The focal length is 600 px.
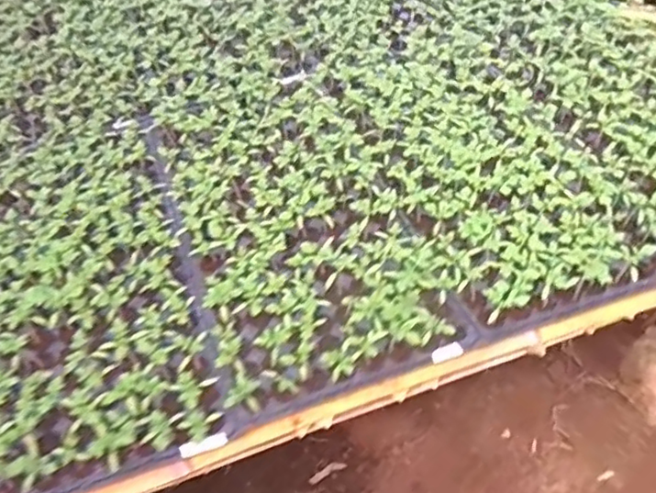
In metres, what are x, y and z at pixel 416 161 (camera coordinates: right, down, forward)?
(0.122, -0.118, 0.843)

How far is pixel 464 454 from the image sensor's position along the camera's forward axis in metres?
1.42

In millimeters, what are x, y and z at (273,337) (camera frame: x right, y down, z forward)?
(-61, 101, 664)

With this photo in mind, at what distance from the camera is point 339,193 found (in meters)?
0.86

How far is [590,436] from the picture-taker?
1.44 meters

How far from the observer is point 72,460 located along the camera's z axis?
1.889 ft

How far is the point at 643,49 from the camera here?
3.274ft

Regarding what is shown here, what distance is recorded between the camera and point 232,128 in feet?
3.03

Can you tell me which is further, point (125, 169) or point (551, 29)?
point (551, 29)

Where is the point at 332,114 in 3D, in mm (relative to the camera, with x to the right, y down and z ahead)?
(6, -201, 922)

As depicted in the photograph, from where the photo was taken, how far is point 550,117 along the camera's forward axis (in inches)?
36.03

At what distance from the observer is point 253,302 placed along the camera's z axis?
69.2 centimetres

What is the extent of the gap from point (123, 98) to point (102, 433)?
23.51 inches

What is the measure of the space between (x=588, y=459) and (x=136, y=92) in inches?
49.57

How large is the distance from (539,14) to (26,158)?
35.05 inches

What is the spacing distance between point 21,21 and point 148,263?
68.6 cm

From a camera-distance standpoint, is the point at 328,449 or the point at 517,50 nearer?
the point at 517,50

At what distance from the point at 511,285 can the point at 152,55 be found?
0.73m

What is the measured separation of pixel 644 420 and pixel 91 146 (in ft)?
4.51

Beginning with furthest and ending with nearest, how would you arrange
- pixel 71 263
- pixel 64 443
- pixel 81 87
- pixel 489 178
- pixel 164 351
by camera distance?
1. pixel 81 87
2. pixel 489 178
3. pixel 71 263
4. pixel 164 351
5. pixel 64 443

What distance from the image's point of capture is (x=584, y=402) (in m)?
1.49

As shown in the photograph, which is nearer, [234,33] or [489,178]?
[489,178]

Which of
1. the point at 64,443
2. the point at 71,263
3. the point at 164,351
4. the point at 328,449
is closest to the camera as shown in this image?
the point at 64,443
